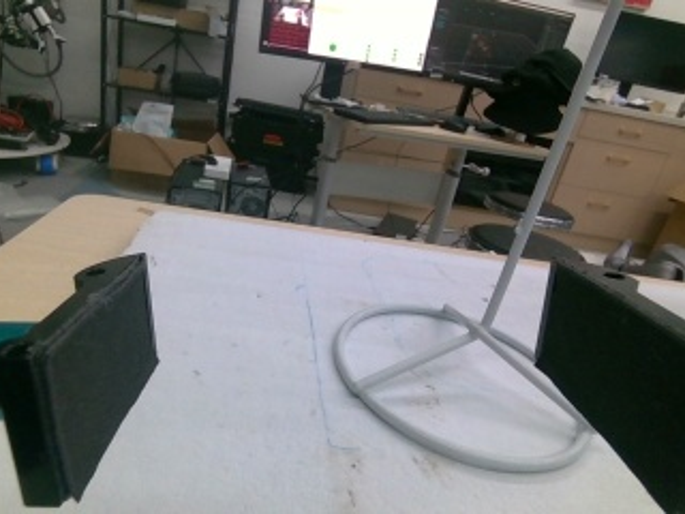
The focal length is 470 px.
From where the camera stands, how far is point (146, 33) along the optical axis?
287.3 centimetres

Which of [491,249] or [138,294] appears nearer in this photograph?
[138,294]

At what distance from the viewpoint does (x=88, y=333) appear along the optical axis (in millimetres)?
68

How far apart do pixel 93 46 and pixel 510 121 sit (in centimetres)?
248.6

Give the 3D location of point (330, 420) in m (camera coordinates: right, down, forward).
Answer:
(-0.006, 0.076, 0.215)

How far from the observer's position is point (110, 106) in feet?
9.362

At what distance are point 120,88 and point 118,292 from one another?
10.387 feet

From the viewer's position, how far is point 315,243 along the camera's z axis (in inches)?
16.38

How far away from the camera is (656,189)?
2.906 metres

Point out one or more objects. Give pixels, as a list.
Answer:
- white wire rack [461,390]

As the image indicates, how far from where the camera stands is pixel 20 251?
33.2 centimetres

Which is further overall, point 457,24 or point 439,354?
point 457,24

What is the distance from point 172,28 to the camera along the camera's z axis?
2.739 metres

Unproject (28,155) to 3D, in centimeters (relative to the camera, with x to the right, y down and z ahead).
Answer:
(-158.3, -51.4, 219.9)

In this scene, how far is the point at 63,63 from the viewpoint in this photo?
271.0cm

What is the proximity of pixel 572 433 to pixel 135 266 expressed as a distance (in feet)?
0.782

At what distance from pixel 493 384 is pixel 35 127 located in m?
2.897

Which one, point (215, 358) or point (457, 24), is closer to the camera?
point (215, 358)
